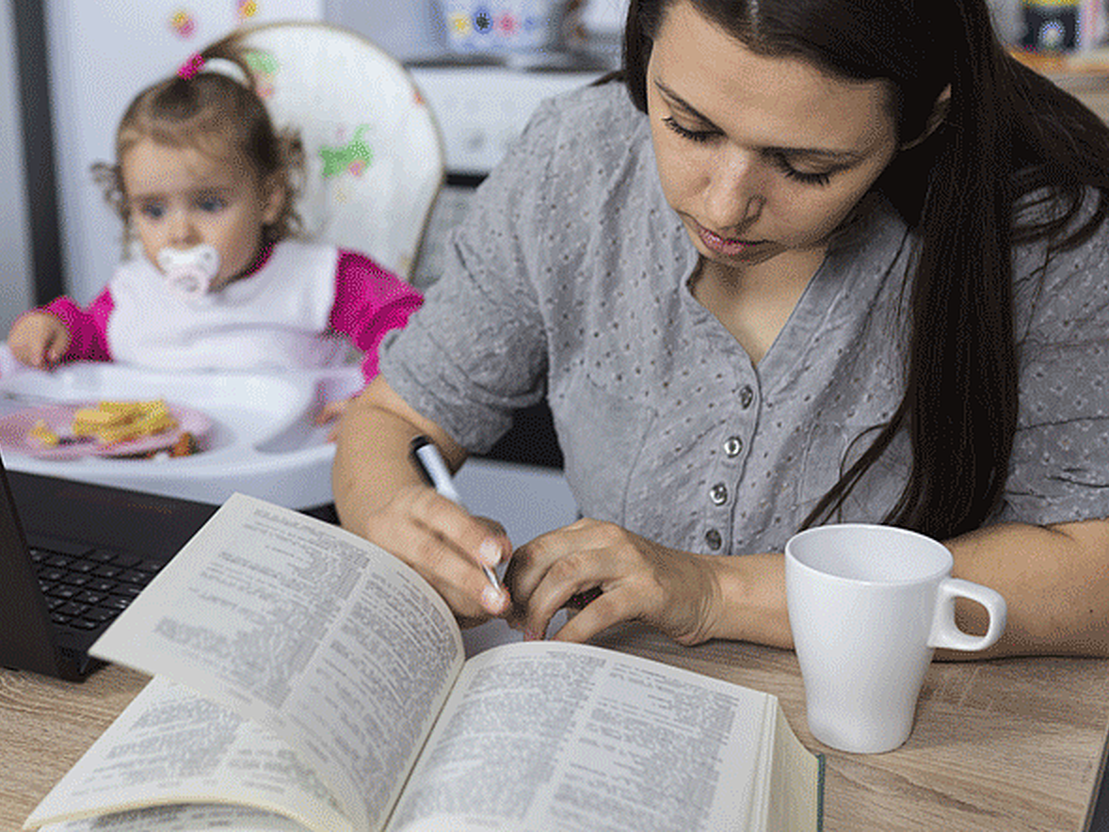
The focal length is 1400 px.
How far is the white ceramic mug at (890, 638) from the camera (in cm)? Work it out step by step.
Edges: (877, 524), (877, 754)
Physical size ≈ 11.1 cm
Size in the image = 754 − 524 = 230 px
Depth = focal length × physical size / size in the image = 1400 × 11.1 / 230 = 67.6 cm
